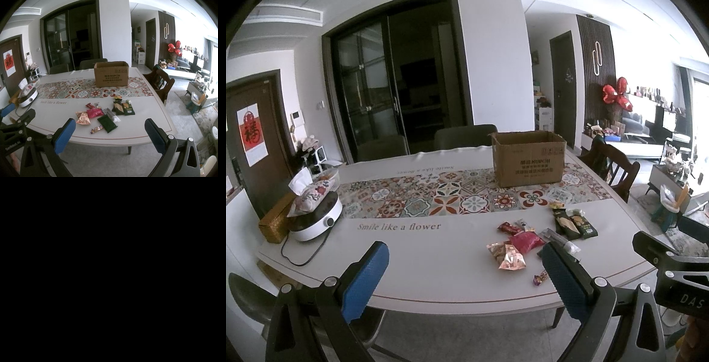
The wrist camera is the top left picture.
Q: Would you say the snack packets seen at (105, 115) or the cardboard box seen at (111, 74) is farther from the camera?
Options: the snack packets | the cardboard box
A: the cardboard box
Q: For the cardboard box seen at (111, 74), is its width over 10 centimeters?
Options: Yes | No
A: Yes
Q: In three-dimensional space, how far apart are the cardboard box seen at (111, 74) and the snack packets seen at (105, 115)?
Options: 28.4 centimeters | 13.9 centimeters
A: 28.4 centimeters
